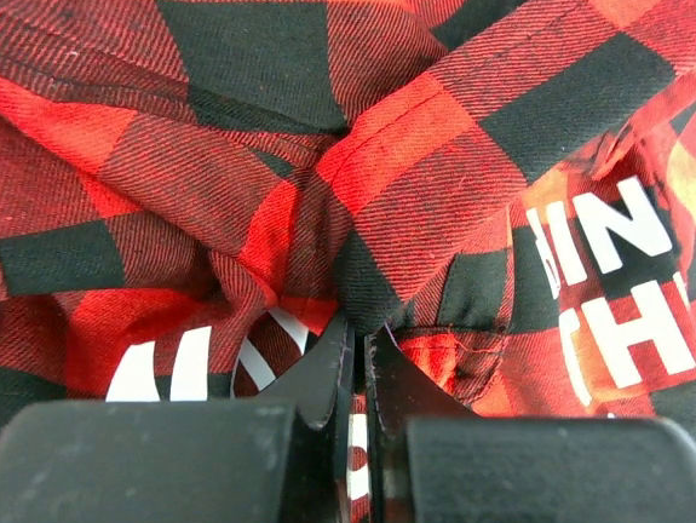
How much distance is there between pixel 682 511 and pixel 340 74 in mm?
121

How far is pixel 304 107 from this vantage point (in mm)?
127

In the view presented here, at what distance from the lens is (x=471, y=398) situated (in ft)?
0.537

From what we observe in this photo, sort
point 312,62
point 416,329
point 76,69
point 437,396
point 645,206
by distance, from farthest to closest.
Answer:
point 645,206 > point 416,329 > point 312,62 > point 76,69 > point 437,396

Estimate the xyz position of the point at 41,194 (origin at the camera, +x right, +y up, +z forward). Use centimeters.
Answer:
(-7.2, 1.6, 11.1)

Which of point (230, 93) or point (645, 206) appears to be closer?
point (230, 93)

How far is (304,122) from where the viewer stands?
0.129 m

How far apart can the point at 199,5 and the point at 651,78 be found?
0.114 m

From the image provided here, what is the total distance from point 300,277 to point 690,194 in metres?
0.226

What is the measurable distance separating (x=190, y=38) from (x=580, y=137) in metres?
0.100

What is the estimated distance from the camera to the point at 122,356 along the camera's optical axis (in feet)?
0.418

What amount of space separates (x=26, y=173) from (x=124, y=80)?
0.032 m

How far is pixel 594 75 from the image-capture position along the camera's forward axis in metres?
0.119

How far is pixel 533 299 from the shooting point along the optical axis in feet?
0.554

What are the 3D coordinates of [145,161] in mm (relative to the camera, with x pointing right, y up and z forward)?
(-48, 23, 111)

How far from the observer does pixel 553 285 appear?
17.4cm

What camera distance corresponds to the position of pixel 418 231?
0.123 metres

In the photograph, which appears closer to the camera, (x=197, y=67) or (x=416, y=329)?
(x=197, y=67)

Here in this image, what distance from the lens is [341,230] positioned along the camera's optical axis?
0.419 feet

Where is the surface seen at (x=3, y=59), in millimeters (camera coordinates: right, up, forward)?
(-72, 42, 98)

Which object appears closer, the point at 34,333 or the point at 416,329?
the point at 34,333

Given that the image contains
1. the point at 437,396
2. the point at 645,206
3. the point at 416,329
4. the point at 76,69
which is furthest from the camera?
the point at 645,206
